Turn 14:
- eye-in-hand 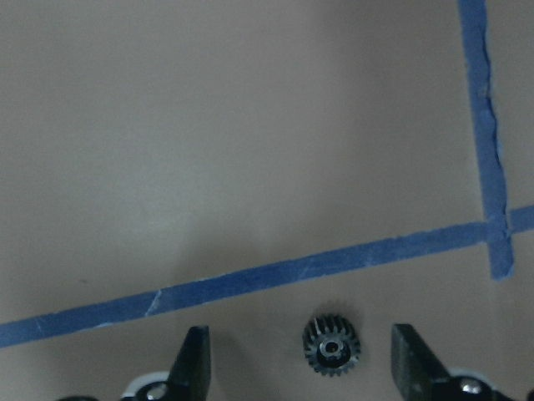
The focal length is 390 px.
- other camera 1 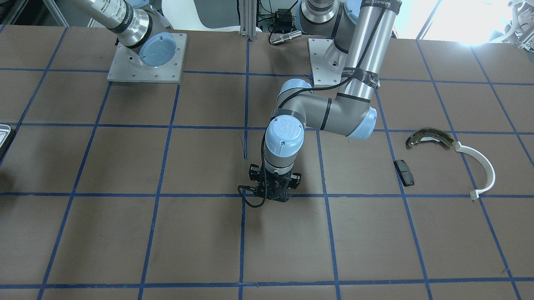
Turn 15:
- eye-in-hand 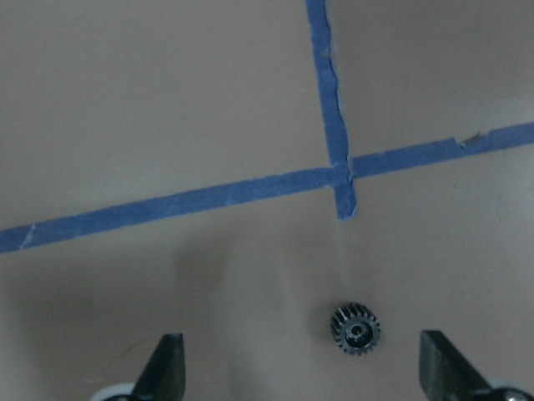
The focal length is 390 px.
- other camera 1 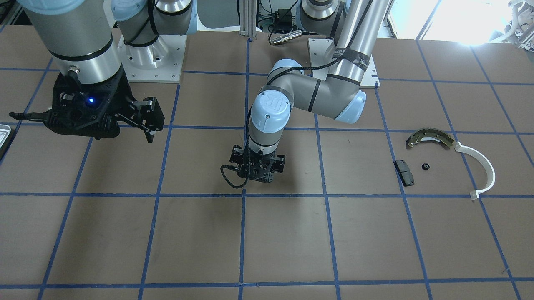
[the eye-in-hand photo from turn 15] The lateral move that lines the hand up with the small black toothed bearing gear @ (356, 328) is three centimetres right.
